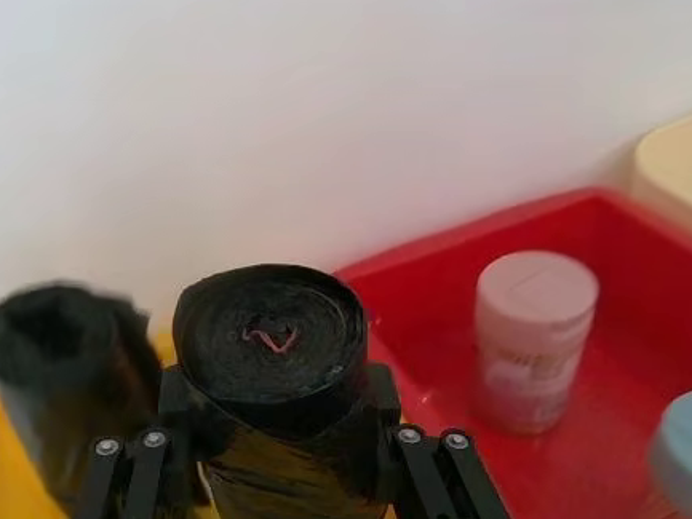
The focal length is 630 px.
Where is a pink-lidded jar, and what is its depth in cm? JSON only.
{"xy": [536, 294], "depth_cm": 28.6}
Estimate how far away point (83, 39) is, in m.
0.23
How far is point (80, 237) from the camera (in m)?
0.28
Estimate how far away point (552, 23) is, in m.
0.32
